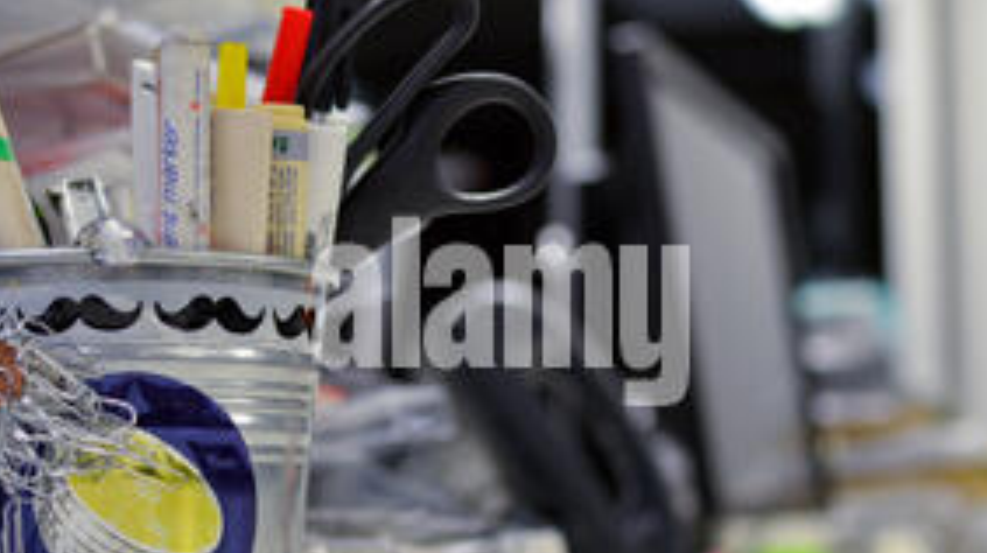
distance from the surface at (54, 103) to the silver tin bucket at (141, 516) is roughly 8.8 inches
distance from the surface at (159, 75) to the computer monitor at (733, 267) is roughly 45.7 inches
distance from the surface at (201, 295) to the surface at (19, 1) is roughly 10.6 inches
